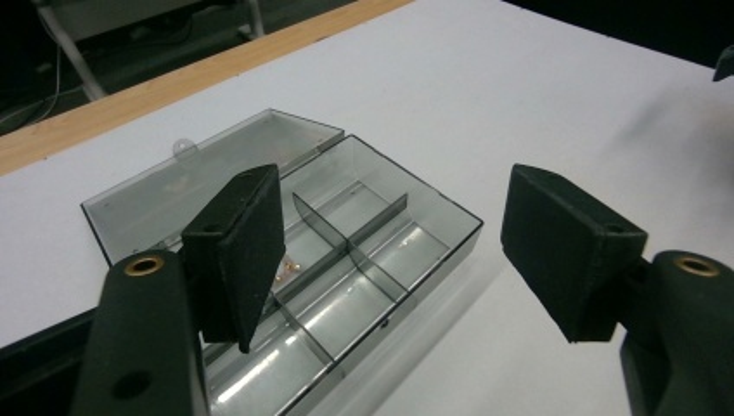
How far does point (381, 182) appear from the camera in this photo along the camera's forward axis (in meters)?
0.296

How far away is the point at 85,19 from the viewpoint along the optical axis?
1381 millimetres

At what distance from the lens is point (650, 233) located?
287 mm

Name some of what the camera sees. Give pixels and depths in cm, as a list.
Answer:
- box [381, 252]: 27.2 cm

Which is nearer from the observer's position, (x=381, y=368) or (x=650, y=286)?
(x=650, y=286)

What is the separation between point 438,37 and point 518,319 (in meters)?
0.394

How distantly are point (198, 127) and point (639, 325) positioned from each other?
15.18 inches

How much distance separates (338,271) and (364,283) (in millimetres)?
20

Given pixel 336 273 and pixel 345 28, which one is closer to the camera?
pixel 336 273

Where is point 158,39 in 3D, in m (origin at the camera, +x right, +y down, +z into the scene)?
(-1.000, -0.810, 1.785)

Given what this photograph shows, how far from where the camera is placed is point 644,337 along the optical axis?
0.221 ft

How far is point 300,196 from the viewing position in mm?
291

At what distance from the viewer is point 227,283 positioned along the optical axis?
0.244 ft

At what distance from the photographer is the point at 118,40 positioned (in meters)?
1.651

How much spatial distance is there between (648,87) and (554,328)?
1.118 feet

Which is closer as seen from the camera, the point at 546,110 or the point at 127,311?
the point at 127,311

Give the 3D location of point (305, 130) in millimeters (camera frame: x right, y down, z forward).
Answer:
(-59, -74, 360)

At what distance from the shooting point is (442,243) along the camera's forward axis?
0.911 feet
